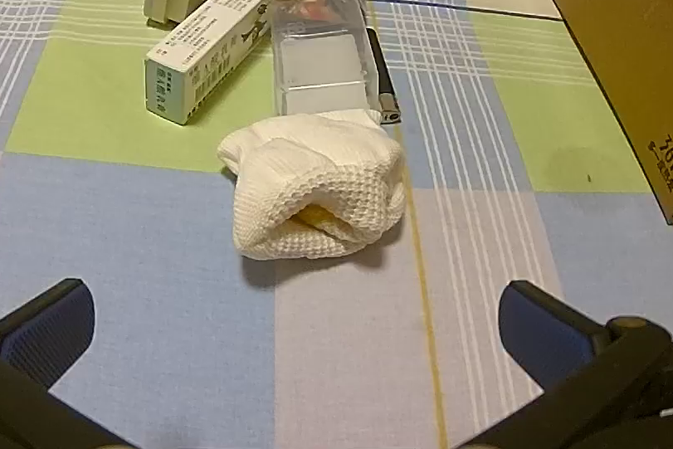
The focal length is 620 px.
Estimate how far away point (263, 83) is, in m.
0.377
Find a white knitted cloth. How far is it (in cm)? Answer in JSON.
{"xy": [320, 187], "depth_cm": 26.6}
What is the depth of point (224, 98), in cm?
36.3
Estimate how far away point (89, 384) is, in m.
0.240
